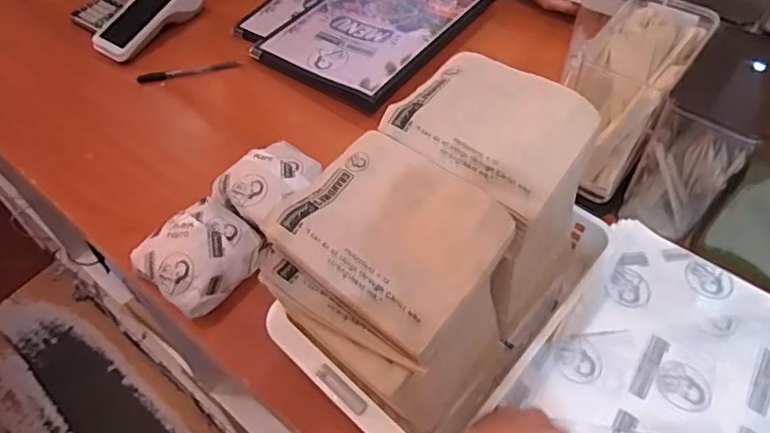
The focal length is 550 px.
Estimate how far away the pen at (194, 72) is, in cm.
81.0
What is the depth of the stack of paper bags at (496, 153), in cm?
51.0
